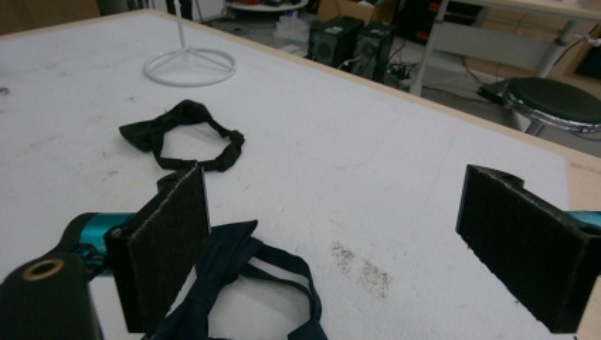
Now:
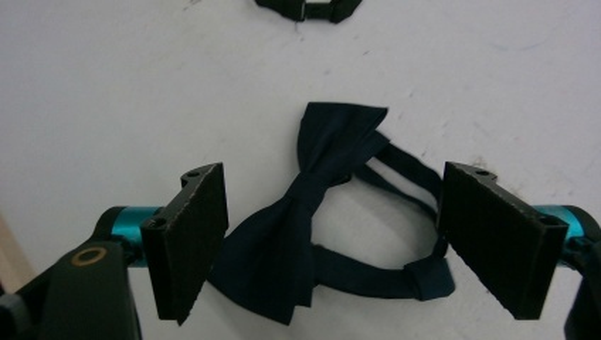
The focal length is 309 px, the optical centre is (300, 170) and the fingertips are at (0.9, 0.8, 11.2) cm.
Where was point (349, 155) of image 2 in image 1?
[232, 258]
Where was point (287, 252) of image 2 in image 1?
out of view
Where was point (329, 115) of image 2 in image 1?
[219, 233]
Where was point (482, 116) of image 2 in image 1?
[335, 214]
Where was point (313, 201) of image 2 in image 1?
[208, 300]
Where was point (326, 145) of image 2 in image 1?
[218, 256]
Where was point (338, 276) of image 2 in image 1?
out of view
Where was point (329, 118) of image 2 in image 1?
[218, 235]
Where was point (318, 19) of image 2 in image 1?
[208, 171]
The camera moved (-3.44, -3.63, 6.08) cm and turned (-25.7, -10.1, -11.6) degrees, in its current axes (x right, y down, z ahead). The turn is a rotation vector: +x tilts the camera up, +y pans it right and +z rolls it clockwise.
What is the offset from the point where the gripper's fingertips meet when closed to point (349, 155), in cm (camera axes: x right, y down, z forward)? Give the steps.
Match in image 1: (232, 258)
Lens distortion: small
With the camera's turn undone = (232, 258) rotated by (25.7, 10.1, 11.6) degrees = (287, 107)
Disparity in x = 287 - 349 = -62 px
Pixels from centre = 287 - 300 = -13 px
Depth = (focal length * move right - pixels from centre * move ahead) / disparity = (309 * (-3.44) - (-13) * 6.08) / (-62) = (-1062.96 - (-79.04)) / (-62) = -983.92 / (-62) = 15.9 cm
Right of the camera = (x - centre x) * depth / focal length = (349 - 300) * 15.9 / 309 = 2.5 cm
Down from the camera = (y - centre y) * depth / focal length = (155 - 170) * 15.9 / 309 = -0.8 cm
Offset = (right, down, depth) - fingertips = (2.5, -0.8, 15.9) - (0.9, 0.8, 11.2) = (1.6, -1.6, 4.7) cm
Between the fingers? no
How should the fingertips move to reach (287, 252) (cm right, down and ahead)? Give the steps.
Match in image 1: out of view, so can't triangulate
Estimated depth ≈ 14.2 cm
Right of the camera = (x - centre x) * depth / focal length = (287 - 300) * 14.2 / 309 = -0.6 cm
Down from the camera = (y - centre y) * depth / focal length = (252 - 170) * 14.2 / 309 = 3.8 cm
Offset = (right, down, depth) - fingertips = (-0.6, 3.8, 14.2) - (0.9, 0.8, 11.2) = (-1.5, 3.0, 3.0) cm
Between the fingers? no
